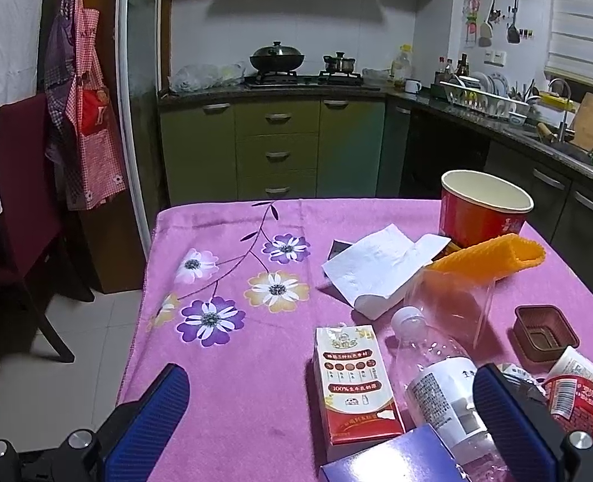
### depth of the surface at (259, 418)
Around 9.5 inches

### I need to know which is nearer the camera, the surface at (291, 1) or the surface at (83, 369).
The surface at (83, 369)

### How far is the surface at (288, 351) from where the picture was taken?
Around 12.0 inches

### distance from camera to the surface at (258, 110)?
Around 67.2 inches

